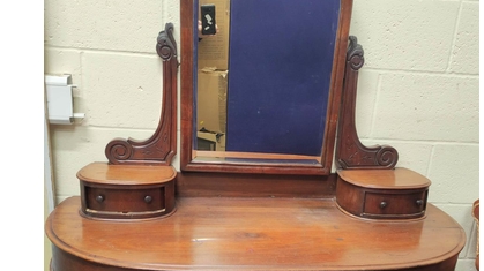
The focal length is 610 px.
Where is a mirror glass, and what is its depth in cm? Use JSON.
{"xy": [261, 61], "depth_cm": 191.2}
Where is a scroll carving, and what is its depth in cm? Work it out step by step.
Location: (168, 114)
Edges: (141, 162), (173, 25)
Apparent size = √((173 − 141)² + (162 − 25)²) = 141 px
Actual size ≈ 44.9 cm
Distance from the camera = focal length × actual size / apparent size = 610 × 44.9 / 141 = 194.2 cm
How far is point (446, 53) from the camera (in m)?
2.09
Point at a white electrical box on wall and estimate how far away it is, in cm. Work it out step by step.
Location: (60, 99)
Edges: (56, 75), (65, 123)
Apparent size = √((65 − 56)² + (123 − 75)²) = 49 px
Actual size ≈ 15.5 cm
Distance from the camera = focal length × actual size / apparent size = 610 × 15.5 / 49 = 193.0 cm
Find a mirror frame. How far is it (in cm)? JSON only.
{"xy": [190, 55], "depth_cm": 187.0}
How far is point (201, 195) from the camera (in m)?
2.02
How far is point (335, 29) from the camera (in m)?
1.92
